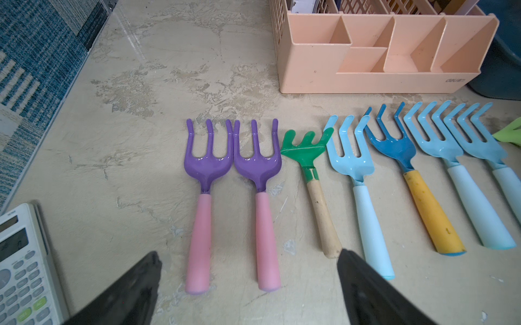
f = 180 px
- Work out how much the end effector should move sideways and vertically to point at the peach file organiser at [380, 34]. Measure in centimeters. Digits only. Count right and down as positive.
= [20.9, -12.3]
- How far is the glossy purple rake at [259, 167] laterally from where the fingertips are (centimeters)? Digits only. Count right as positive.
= 0.9
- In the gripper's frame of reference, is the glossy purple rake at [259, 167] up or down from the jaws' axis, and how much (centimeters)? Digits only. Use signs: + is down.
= 4.4
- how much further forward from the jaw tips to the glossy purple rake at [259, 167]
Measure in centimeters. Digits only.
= 17.0
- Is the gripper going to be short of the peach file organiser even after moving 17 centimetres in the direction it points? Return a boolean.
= True
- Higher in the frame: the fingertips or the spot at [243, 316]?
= The fingertips
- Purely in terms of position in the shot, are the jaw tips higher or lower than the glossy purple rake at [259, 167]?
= Lower
